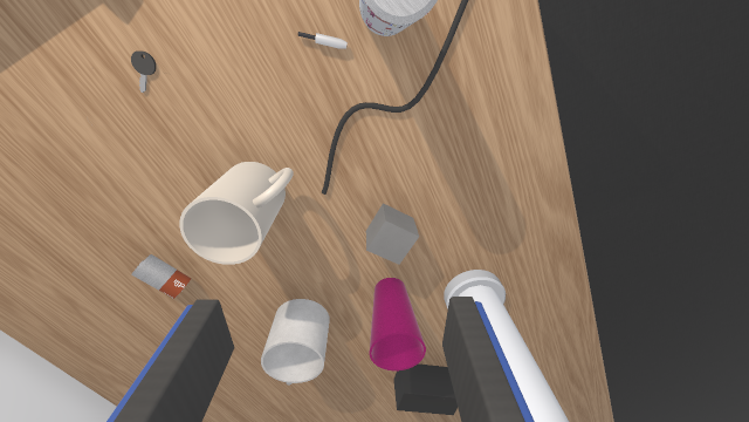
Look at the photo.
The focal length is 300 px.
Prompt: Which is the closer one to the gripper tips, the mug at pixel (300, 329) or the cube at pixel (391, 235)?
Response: The cube.

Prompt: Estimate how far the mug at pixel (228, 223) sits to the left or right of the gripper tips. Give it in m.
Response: Left by 0.156m.

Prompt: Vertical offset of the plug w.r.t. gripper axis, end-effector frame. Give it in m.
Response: Up by 0.084m.

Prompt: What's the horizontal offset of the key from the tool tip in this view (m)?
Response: Left by 0.220m.

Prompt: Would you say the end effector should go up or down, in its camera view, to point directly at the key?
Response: Up.

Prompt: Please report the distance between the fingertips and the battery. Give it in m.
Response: Roughly 0.411m.

